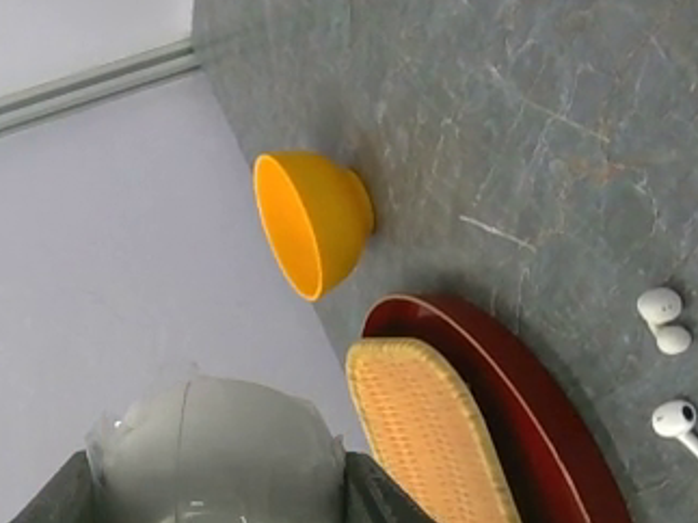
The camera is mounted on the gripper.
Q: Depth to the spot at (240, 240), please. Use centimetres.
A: Roughly 91.9 cm from the viewpoint.
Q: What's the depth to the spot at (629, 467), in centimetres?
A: I'd say 43.3 cm.
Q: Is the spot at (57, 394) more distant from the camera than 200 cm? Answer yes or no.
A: no
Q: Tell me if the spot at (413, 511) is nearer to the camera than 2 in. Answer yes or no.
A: no
